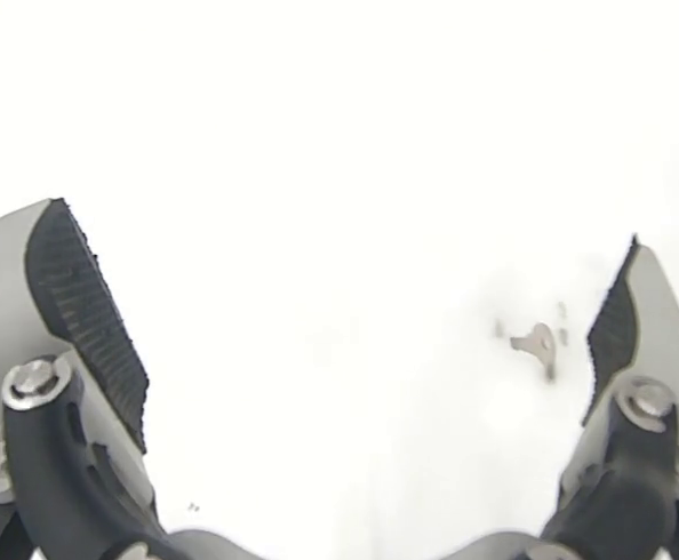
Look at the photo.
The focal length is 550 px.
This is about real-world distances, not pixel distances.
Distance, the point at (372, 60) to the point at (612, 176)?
15.1 centimeters

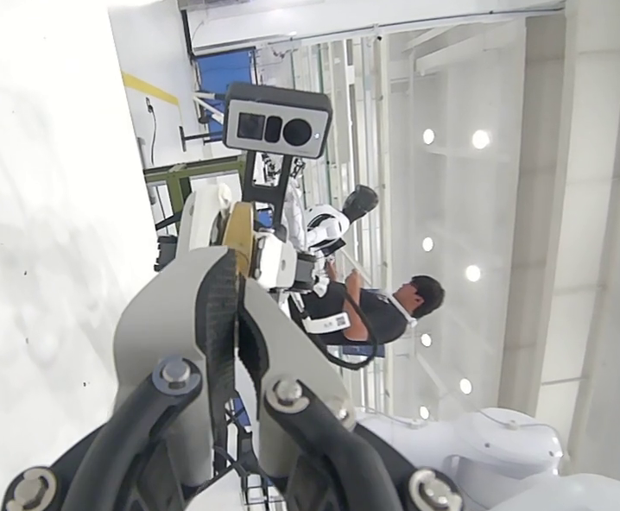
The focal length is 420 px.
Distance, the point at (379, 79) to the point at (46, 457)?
575.8 centimeters

